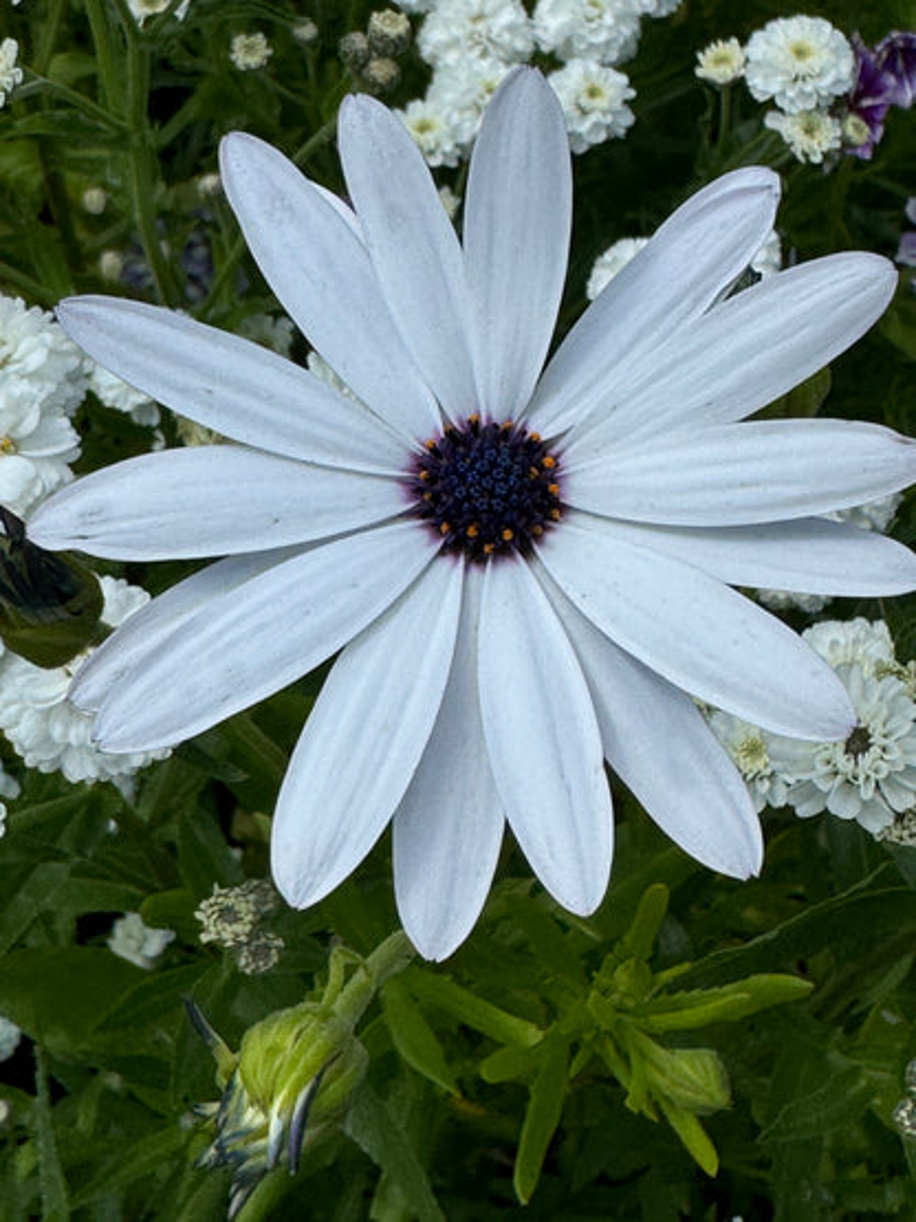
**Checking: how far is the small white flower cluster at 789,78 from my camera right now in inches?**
12.2 inches

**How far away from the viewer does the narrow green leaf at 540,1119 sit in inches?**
9.8 inches

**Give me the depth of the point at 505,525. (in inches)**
9.2 inches

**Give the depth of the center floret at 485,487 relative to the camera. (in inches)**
9.2 inches

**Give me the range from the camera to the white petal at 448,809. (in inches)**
8.8 inches

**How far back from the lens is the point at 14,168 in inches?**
13.3 inches

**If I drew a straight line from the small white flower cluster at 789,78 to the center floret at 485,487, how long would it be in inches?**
3.8 inches

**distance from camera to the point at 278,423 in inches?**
9.0 inches

